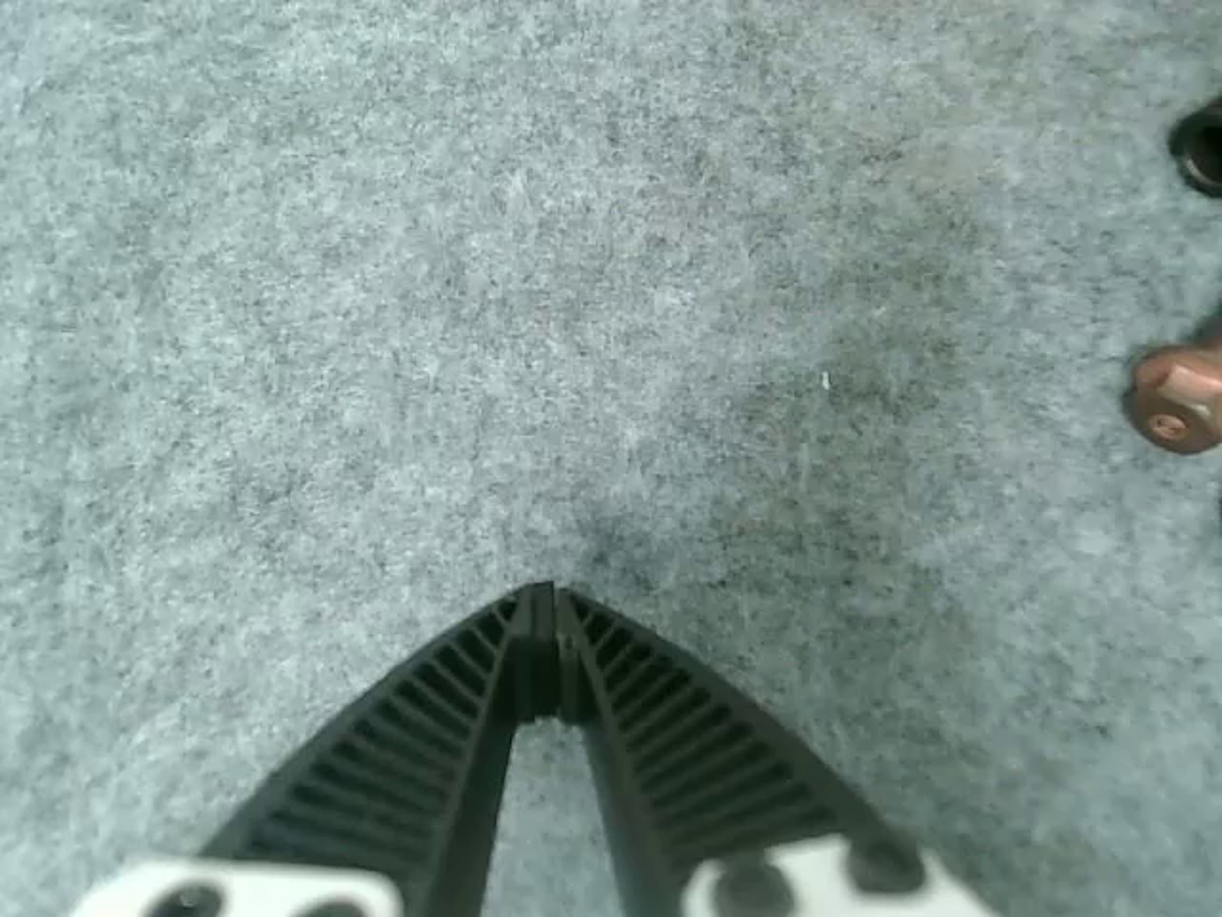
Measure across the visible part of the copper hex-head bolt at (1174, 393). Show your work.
Physical size: about 1.9 cm
Edge pixels: (1174, 346), (1174, 451)
Size in the image = 451 - 346 = 105 px
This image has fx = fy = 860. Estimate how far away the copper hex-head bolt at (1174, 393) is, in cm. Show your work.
Depth = focal length * physical size / size in the image = 860 * 1.9 / 105 = 15.6 cm
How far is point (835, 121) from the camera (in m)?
0.178
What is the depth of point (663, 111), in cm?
18.1
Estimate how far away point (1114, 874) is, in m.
0.140
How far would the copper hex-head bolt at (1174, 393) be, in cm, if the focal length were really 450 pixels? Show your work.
Depth = focal length * physical size / size in the image = 450 * 1.9 / 105 = 8.1 cm
